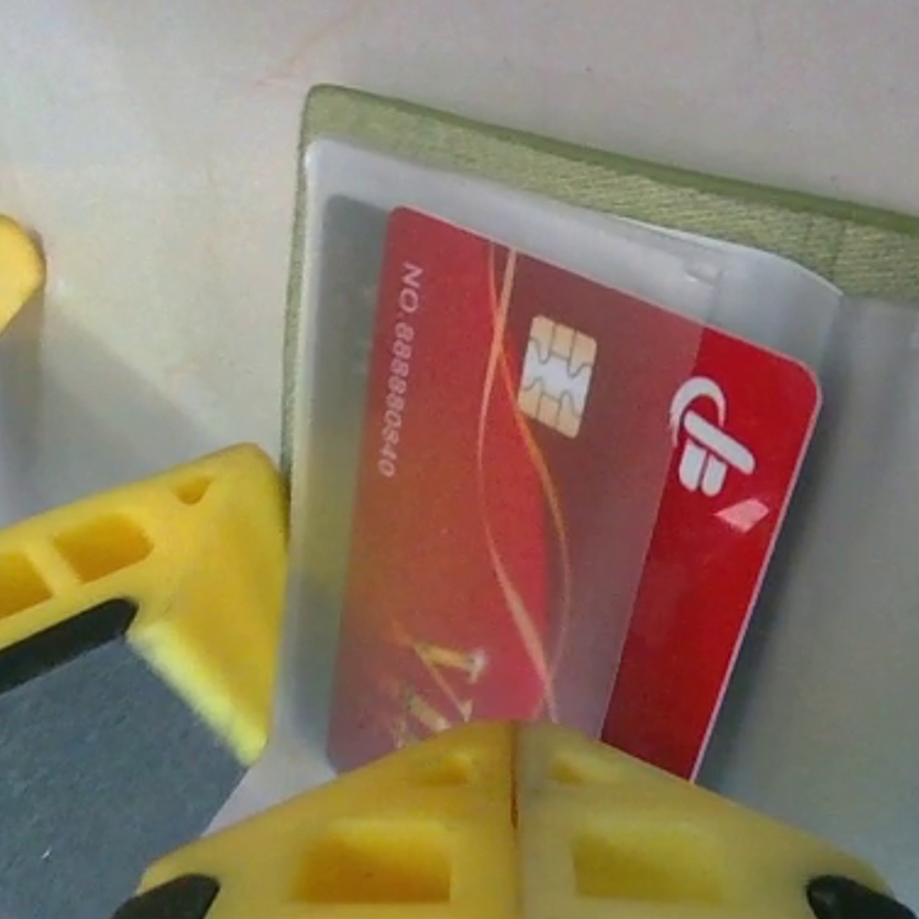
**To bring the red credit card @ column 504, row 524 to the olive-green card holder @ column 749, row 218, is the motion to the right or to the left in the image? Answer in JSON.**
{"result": "right"}

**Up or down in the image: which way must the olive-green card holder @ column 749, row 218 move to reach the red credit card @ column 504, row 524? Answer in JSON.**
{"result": "down"}

